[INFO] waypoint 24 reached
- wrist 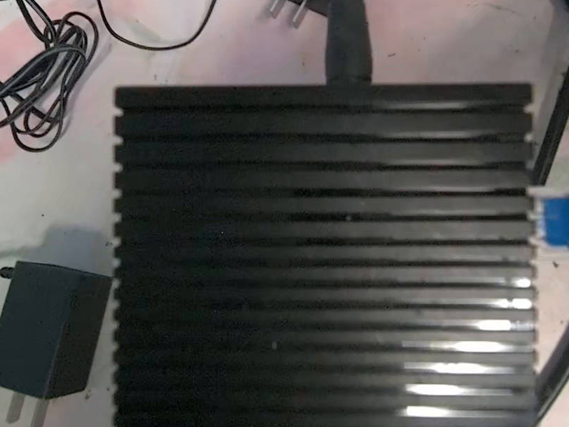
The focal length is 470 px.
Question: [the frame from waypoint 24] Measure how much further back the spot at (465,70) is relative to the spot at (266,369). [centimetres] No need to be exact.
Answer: Something like 13 centimetres.

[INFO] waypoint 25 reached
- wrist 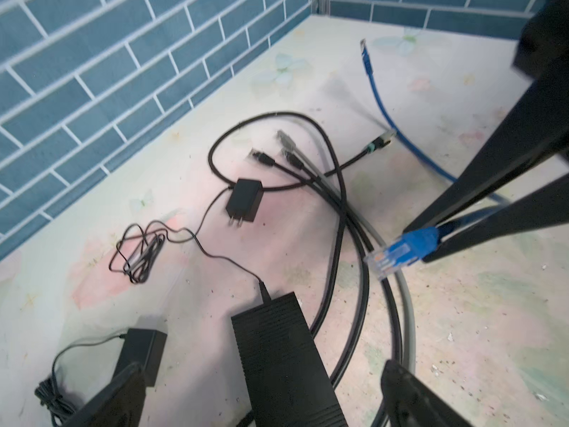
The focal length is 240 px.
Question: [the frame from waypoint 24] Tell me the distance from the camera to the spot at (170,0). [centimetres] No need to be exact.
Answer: 26 centimetres or so.

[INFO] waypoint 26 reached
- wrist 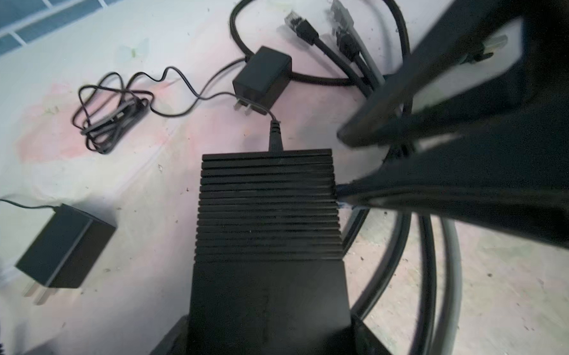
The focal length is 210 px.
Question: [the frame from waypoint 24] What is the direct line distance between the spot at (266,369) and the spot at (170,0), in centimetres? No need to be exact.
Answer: I get 23 centimetres.

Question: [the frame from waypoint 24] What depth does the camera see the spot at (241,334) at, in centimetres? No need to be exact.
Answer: Maybe 7 centimetres.

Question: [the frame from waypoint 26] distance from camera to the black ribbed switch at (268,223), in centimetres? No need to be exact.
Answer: It's 9 centimetres away.

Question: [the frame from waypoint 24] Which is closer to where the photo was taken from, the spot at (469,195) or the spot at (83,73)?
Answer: The spot at (469,195) is in front.

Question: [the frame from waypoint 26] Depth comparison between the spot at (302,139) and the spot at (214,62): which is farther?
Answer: The spot at (214,62) lies farther out.

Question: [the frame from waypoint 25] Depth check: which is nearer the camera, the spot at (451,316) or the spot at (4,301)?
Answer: The spot at (451,316), I think.

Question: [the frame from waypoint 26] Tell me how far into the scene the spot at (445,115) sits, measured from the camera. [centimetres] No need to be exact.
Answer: Around 10 centimetres.

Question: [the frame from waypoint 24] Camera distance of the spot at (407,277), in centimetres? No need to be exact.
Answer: The camera is 7 centimetres from the spot at (407,277).

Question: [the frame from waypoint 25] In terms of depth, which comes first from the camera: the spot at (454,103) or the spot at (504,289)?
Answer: Going with the spot at (504,289).

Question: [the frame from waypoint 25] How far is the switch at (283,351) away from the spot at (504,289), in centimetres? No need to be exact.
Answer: They're about 21 centimetres apart.

